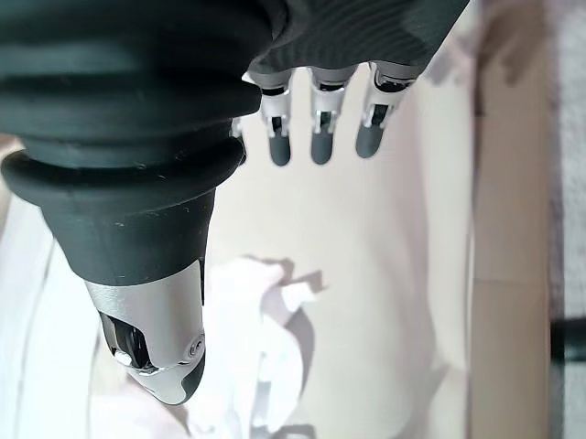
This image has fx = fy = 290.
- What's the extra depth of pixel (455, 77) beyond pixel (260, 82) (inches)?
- 8.1 inches
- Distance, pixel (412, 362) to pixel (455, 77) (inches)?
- 12.6 inches
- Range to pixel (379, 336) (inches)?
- 10.9 inches
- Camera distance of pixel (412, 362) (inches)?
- 11.7 inches
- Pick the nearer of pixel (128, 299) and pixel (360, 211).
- pixel (128, 299)
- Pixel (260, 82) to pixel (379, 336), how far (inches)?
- 9.6 inches
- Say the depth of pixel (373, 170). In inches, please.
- 11.5 inches
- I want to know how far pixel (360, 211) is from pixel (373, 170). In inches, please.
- 1.8 inches
